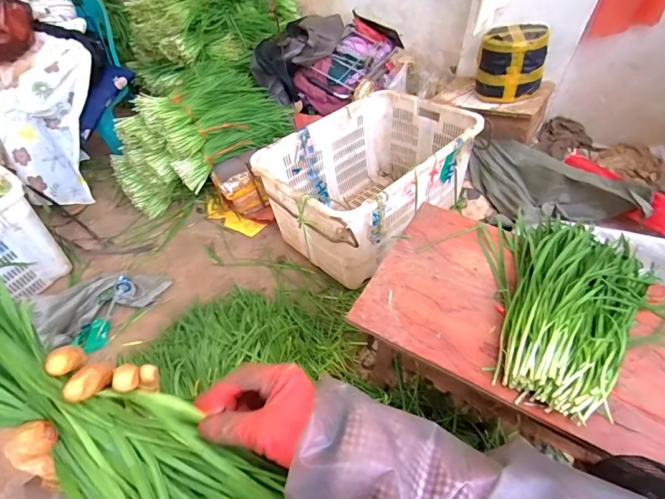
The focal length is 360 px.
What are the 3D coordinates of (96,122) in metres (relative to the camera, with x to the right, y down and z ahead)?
(-1.026, -0.553, 1.573)

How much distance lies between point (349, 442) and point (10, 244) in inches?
49.63

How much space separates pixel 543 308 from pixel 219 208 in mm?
1279

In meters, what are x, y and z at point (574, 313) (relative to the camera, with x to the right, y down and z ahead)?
(0.407, 0.108, 0.608)

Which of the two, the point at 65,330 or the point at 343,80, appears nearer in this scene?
the point at 65,330

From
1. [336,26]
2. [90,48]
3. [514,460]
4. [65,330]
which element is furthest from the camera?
[336,26]

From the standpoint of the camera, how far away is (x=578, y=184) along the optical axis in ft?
4.214

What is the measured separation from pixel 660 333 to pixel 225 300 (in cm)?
106.7

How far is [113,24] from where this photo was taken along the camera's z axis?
1.965 meters

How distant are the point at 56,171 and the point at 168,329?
2.904 ft

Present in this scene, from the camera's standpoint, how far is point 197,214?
1.582 metres

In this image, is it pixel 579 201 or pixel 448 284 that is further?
pixel 579 201

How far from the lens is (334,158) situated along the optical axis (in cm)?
145.5

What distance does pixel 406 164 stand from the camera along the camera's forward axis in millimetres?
1632

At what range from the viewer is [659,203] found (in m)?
1.188

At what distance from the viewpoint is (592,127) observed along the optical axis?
2.014 metres

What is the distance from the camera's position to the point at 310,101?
1751 millimetres

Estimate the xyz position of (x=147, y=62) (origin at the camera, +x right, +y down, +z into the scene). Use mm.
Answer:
(-924, -935, 1802)

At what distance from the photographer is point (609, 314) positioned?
2.054 feet

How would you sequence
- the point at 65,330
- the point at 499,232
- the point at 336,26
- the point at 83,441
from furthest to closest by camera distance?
the point at 336,26 → the point at 65,330 → the point at 499,232 → the point at 83,441

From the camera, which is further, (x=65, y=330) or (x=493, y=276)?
(x=65, y=330)

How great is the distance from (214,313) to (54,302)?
47.1 cm

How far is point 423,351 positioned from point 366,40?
1750mm
